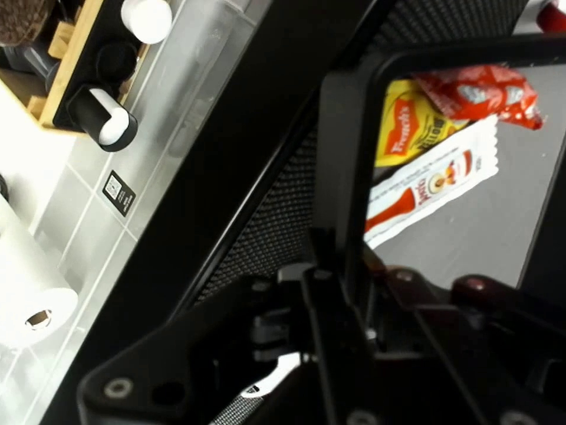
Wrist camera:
range to the surface at (261, 349) (centimeters) = 12.2
shallower of the surface at (14, 18) and the surface at (178, 245) = surface at (178, 245)
the surface at (62, 213) depth (centimeters) = 81.4
the surface at (388, 34) distance from lens (centimeters) = 21.8
the surface at (127, 123) depth estimate (centimeters) = 63.5
the surface at (62, 213) / the surface at (261, 349) distance (centimeters) = 81.1
the surface at (29, 104) z distance from camera (centimeters) = 62.5
line length the surface at (14, 18) to the surface at (127, 123) (centimeters) = 18.8
